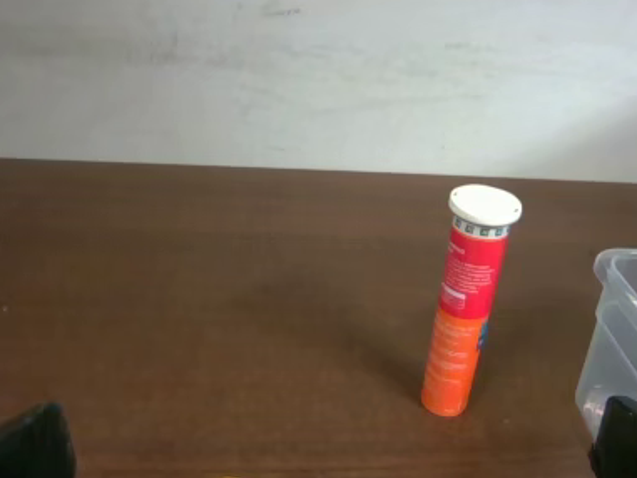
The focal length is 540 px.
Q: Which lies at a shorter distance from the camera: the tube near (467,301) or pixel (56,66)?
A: The tube near (467,301).
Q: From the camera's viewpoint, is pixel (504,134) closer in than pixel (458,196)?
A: No.
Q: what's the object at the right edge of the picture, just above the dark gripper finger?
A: a clear plastic container
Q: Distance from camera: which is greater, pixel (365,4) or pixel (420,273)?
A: Pixel (365,4).
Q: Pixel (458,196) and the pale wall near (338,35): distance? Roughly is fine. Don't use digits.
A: Fourteen inches.
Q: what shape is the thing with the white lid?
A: a tall cylinder
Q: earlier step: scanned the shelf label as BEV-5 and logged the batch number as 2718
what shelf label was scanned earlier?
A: BEV-5
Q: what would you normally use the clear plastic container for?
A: it's normally used for holding or storing things.
